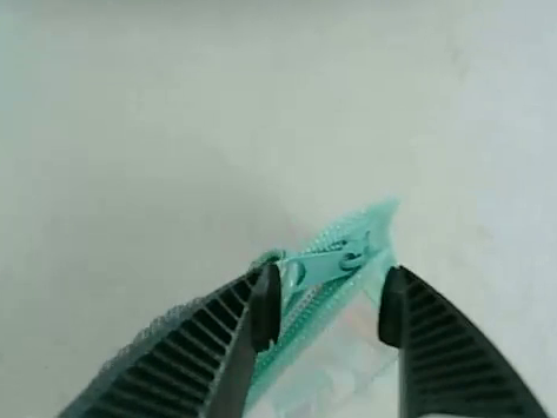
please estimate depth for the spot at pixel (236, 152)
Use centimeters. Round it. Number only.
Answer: 38
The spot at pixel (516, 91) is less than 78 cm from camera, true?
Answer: yes
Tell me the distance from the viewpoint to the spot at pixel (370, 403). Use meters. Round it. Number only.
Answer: 0.33
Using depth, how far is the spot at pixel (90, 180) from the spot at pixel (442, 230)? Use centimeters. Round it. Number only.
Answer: 25
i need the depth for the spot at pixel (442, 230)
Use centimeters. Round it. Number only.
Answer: 35
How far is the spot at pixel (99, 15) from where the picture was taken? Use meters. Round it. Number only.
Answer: 0.43
